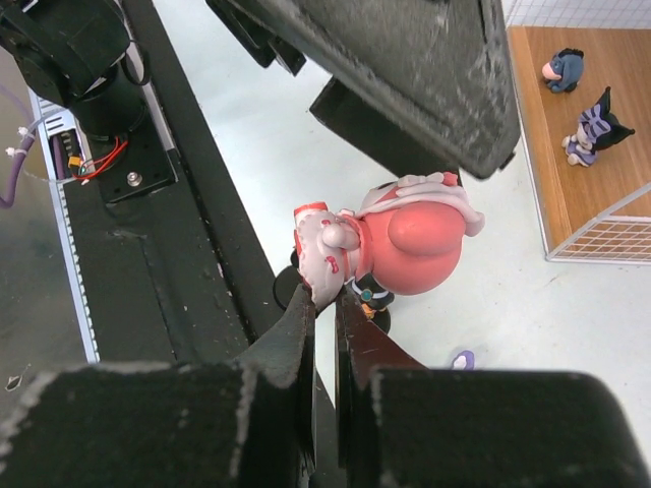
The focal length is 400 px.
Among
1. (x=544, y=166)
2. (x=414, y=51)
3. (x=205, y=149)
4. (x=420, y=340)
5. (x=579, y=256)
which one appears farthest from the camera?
(x=205, y=149)

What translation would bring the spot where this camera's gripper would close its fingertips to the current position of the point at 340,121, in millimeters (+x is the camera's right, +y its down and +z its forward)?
(6, -74, 33)

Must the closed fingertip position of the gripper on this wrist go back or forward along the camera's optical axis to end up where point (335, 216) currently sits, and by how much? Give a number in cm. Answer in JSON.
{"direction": "back", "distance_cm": 2.5}

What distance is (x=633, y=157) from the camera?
0.387 m

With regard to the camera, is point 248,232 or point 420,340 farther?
point 248,232

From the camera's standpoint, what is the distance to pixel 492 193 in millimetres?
387

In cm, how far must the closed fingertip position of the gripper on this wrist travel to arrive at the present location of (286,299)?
20.0

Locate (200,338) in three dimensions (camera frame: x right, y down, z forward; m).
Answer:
(-0.108, 0.077, 0.333)

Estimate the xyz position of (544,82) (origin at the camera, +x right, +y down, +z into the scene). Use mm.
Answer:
(232, -177, 425)

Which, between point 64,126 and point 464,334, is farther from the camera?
point 64,126

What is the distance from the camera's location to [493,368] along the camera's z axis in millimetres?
322

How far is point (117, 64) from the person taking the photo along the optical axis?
1.196 ft

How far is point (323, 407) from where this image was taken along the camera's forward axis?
0.354 feet

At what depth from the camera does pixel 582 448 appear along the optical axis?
1.16 inches

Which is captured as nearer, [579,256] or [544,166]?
[579,256]

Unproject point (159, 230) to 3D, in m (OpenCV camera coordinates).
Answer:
(-0.161, -0.016, 0.373)

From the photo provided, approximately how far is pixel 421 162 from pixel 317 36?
10.4 centimetres

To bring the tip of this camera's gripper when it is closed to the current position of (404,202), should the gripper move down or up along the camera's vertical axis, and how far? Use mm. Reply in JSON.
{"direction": "up", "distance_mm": 29}

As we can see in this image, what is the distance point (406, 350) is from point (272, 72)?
1.114 feet

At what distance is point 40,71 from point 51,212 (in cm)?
13.8

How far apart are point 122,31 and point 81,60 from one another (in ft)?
0.146

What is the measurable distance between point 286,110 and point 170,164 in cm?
13.5

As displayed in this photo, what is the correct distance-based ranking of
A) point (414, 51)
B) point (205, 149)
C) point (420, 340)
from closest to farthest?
point (414, 51) < point (420, 340) < point (205, 149)

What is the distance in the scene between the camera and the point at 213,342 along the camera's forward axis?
0.331 meters

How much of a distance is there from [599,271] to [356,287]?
230 millimetres

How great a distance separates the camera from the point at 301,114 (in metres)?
0.431

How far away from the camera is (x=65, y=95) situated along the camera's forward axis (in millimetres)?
325
